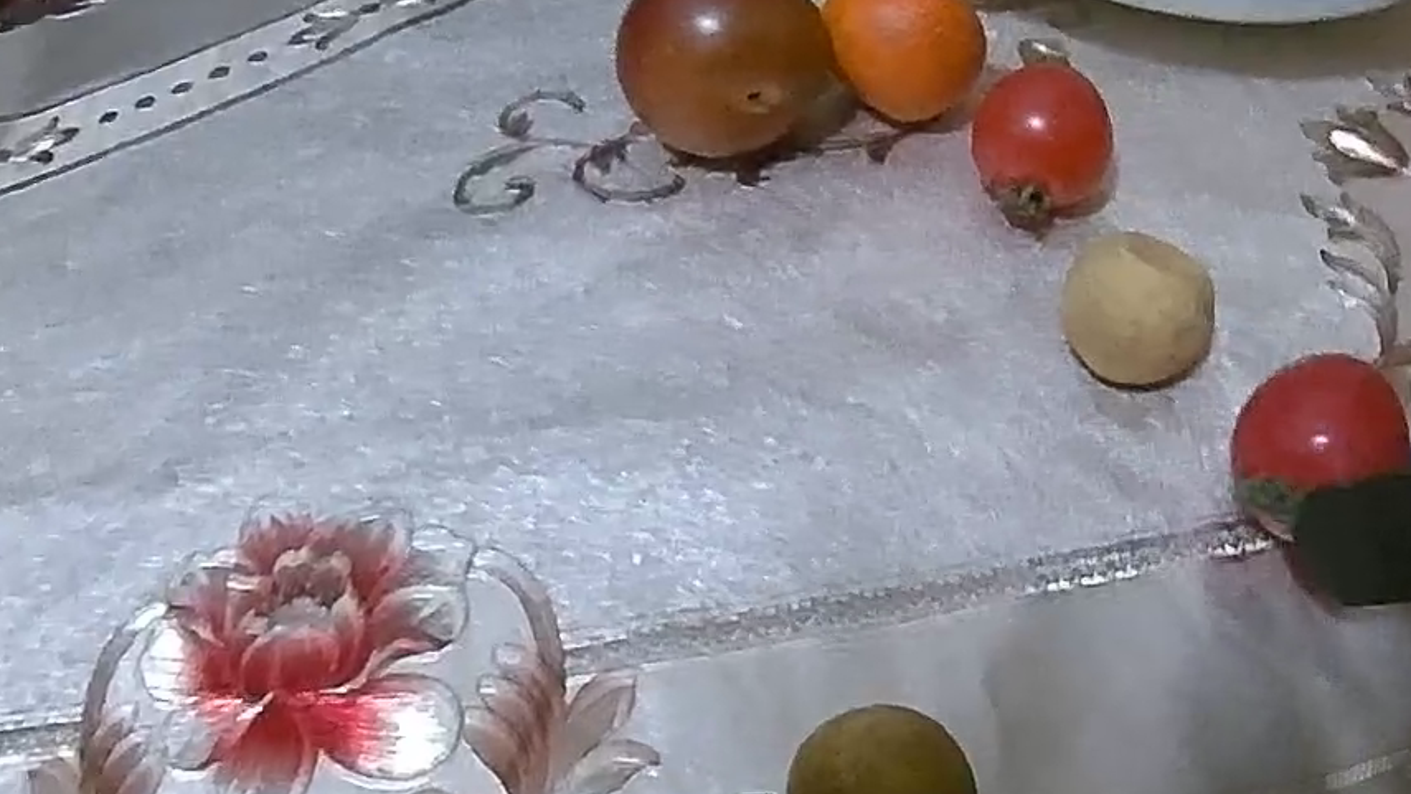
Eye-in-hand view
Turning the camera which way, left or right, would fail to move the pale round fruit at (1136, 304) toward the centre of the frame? left
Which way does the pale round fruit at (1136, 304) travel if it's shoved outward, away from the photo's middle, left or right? right
